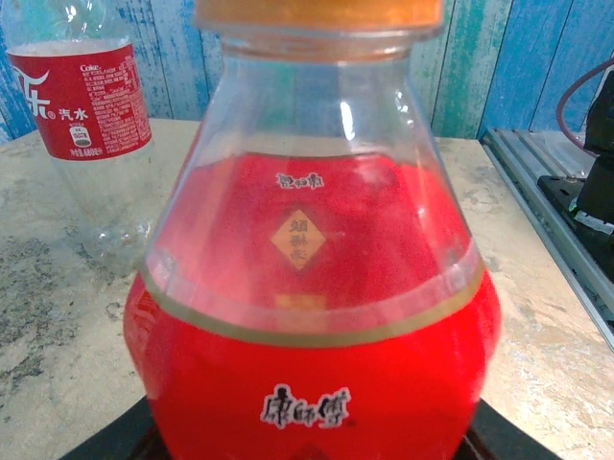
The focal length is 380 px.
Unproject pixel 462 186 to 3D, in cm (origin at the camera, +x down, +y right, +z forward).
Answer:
(-5.4, 18.8, 45.5)

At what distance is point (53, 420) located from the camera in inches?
8.14

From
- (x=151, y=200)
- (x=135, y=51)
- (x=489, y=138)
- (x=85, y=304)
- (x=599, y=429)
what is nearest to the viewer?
(x=599, y=429)

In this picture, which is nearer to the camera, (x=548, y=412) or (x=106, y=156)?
(x=548, y=412)

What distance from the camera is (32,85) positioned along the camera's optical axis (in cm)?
22.0

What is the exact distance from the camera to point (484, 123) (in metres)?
0.64

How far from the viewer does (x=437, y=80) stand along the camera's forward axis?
2.002ft

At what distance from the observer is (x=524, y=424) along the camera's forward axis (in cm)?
21.0

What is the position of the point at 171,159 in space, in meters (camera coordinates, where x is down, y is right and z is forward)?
(-0.097, -0.187, 0.509)

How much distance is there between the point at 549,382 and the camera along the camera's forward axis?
0.23m

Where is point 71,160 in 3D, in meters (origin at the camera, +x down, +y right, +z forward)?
(-0.046, -0.157, 0.245)

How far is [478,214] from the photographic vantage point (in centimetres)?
40.0

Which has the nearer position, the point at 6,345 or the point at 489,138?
the point at 6,345

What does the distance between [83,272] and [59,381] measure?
108 millimetres

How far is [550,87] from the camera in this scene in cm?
59.4

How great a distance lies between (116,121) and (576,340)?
346 millimetres

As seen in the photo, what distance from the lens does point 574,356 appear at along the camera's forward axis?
24.8 cm

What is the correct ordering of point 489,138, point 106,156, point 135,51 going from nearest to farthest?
1. point 106,156
2. point 489,138
3. point 135,51

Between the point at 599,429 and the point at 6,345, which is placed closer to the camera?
the point at 599,429

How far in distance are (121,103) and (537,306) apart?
333 mm

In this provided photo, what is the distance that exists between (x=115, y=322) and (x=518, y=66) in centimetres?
65.1

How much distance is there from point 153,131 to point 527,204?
548mm

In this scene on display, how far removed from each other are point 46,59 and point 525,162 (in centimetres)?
55.1
